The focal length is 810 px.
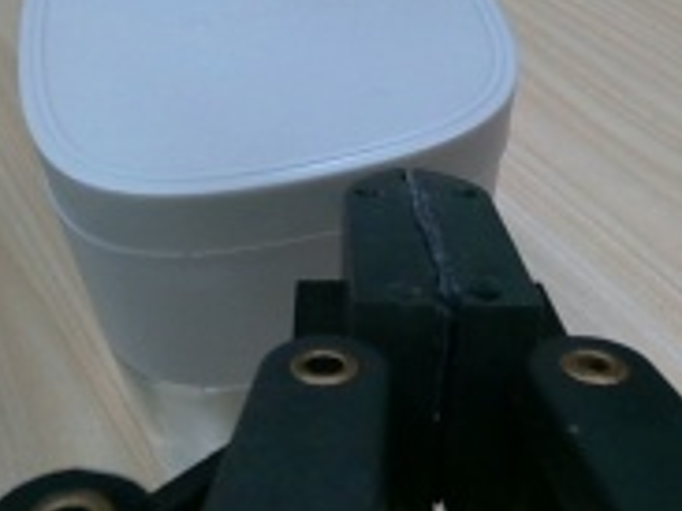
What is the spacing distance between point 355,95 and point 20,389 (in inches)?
6.14

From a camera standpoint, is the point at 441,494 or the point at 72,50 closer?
the point at 441,494

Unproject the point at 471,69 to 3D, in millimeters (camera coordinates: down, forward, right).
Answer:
(-24, 103, 17)

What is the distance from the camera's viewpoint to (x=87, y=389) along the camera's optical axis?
0.21 metres

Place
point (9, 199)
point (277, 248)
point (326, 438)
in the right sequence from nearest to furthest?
point (326, 438)
point (277, 248)
point (9, 199)

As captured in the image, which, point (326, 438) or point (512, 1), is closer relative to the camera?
point (326, 438)

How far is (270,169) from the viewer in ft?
0.29

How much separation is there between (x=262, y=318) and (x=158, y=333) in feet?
0.05

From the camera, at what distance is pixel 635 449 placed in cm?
6.2

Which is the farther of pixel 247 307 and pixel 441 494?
pixel 247 307

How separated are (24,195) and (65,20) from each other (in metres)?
0.15

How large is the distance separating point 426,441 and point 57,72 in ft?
0.23

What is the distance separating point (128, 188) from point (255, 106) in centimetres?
1.8

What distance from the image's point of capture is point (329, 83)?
0.324 ft

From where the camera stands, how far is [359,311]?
7.8 centimetres

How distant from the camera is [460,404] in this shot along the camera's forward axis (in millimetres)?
78

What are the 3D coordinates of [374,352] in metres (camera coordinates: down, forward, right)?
(0.009, 0.075, 0.003)

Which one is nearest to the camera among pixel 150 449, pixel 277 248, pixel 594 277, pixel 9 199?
pixel 277 248

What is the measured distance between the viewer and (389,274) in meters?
0.08

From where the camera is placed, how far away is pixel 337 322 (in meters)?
0.09

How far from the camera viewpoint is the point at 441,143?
0.09 meters

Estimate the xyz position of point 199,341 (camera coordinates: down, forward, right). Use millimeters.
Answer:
(12, 112, -19)

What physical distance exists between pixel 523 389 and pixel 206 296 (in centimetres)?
4.3
